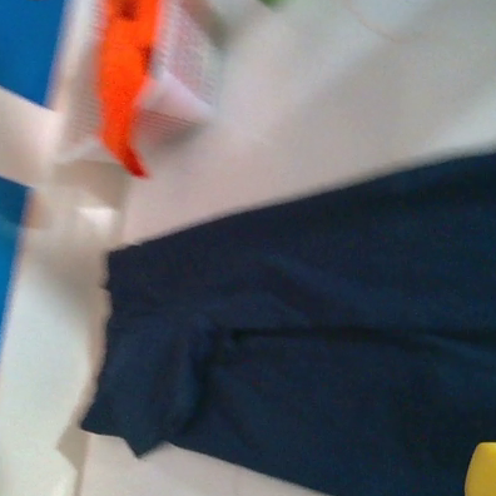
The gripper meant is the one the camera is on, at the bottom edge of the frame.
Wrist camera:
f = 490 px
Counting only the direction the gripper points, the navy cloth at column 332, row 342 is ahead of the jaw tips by 27 centimetres.
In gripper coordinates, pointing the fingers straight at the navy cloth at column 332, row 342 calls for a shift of 9 centimetres right and 14 centimetres down.
